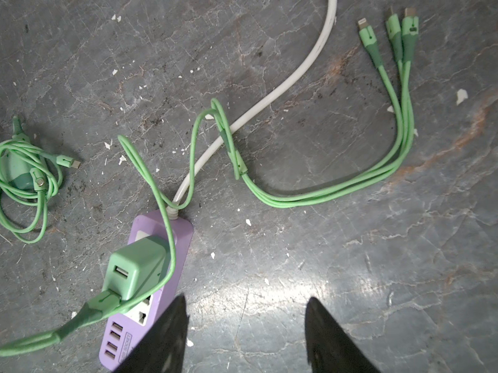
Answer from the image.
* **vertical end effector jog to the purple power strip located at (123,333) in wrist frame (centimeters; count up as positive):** -13.0
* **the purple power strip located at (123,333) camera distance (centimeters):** 20.9
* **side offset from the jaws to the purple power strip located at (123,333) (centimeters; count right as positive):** -12.2
